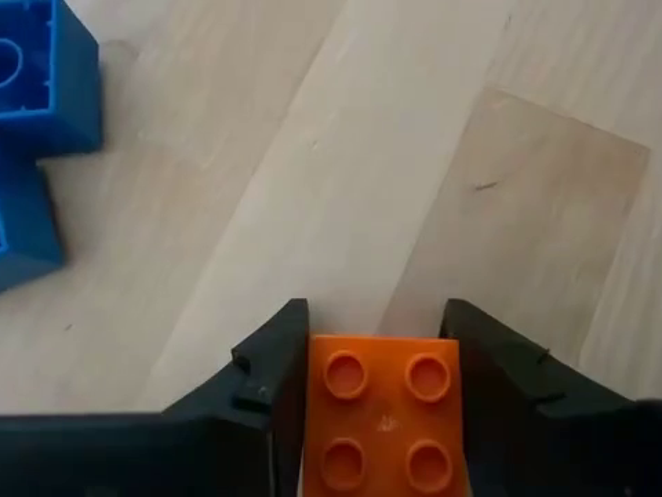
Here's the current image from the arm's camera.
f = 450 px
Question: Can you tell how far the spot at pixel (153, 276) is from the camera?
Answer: 105 mm

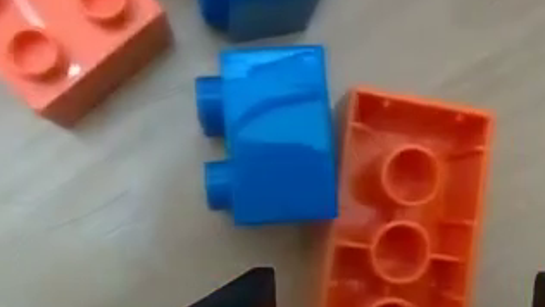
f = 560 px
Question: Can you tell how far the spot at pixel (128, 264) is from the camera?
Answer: 129 mm

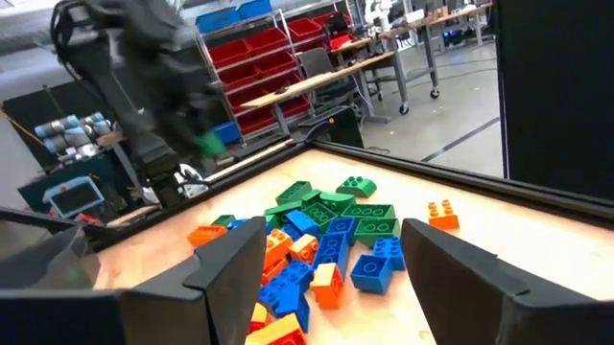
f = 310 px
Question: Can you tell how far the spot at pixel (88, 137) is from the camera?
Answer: 2424 mm

